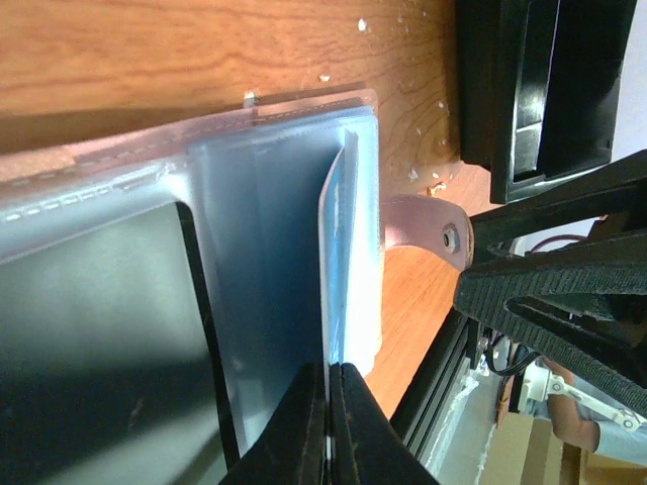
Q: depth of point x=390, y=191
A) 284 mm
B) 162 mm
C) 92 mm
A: B
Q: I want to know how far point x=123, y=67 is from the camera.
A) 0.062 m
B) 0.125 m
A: A
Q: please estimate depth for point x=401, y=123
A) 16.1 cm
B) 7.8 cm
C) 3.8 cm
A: A
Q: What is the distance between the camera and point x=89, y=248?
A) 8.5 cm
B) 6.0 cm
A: B
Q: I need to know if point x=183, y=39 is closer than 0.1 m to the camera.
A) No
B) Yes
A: B
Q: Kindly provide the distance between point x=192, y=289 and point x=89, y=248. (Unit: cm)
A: 2.2 cm.
